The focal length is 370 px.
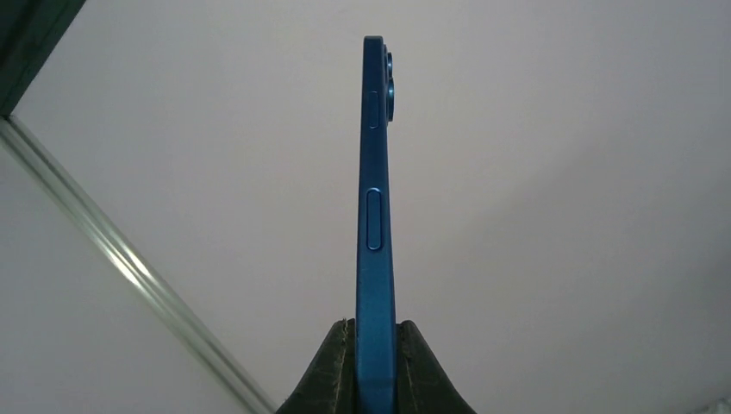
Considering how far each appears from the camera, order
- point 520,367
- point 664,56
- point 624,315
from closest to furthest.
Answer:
point 664,56 → point 624,315 → point 520,367

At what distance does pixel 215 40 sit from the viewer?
47.6 cm

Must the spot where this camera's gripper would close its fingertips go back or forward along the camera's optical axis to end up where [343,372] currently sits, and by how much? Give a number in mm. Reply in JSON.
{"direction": "back", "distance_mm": 29}

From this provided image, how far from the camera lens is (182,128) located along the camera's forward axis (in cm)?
51.6

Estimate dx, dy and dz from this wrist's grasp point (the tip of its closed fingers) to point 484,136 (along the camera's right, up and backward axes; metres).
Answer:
(0.136, 0.116, -0.342)

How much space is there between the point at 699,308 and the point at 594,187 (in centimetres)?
19.8

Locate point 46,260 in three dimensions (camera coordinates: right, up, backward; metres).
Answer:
(-0.504, -0.086, -0.581)

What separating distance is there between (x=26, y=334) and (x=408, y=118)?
0.68 metres

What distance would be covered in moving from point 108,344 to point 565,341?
686mm

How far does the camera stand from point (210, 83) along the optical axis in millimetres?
491

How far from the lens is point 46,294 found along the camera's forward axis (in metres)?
0.59

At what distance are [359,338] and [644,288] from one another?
20.17 inches

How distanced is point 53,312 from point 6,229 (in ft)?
0.48

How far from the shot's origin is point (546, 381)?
1.647 feet

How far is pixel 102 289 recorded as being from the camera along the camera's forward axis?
1.927 ft

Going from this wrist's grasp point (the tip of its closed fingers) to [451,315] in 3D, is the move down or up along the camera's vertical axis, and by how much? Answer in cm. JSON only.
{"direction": "down", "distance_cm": 11.3}

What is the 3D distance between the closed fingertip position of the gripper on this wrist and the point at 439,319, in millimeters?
441

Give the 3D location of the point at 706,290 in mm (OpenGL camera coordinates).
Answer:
(401, -99, -437)

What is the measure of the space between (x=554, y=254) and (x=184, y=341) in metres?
0.56

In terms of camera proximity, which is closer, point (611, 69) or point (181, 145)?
point (611, 69)

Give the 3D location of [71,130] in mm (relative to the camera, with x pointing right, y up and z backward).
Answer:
(-444, 113, -553)

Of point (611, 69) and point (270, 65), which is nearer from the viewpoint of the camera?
point (611, 69)

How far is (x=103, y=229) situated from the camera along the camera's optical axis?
0.57 m

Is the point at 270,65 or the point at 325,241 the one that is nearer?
the point at 270,65

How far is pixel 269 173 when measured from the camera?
505 millimetres

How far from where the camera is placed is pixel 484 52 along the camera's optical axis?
16.36 inches

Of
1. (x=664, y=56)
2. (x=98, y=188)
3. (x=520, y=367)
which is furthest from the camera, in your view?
(x=98, y=188)
